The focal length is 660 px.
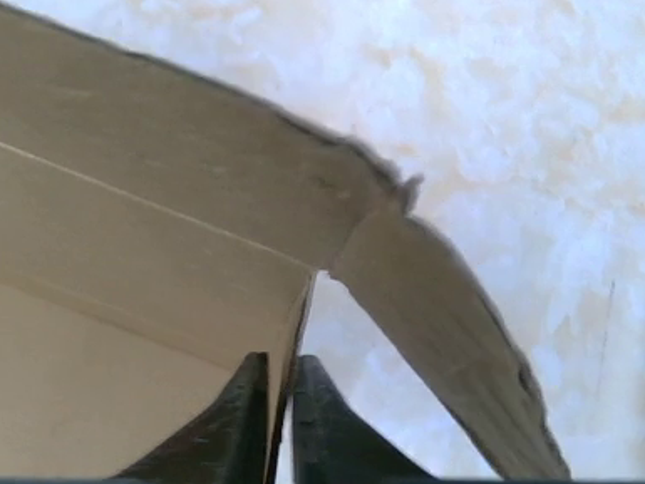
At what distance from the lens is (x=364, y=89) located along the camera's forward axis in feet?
1.26

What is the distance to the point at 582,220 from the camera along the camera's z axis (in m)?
0.38

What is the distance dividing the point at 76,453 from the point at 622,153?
13.45 inches

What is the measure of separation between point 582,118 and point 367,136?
0.12 meters

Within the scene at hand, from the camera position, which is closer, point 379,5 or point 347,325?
point 347,325

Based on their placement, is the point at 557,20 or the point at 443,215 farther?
the point at 557,20

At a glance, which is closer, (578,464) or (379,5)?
(578,464)

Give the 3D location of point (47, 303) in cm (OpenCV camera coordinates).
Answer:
(-14.3, 3.2, 33.2)

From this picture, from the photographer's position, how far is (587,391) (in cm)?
35.5

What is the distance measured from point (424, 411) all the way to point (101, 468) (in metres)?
0.17

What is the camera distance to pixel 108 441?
0.32 m

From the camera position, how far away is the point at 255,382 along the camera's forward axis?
11.8 centimetres

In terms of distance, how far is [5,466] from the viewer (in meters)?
0.31

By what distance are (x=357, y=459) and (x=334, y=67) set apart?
32.8 centimetres

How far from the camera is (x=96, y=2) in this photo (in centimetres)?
38.5

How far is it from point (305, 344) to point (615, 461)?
0.18 m

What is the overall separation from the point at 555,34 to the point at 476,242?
137mm

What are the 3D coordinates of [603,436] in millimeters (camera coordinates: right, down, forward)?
(150, 104, 350)

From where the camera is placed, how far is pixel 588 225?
0.38m

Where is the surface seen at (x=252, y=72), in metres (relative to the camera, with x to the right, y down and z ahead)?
(-0.041, -0.097, 0.382)

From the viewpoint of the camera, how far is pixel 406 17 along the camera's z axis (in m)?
0.40
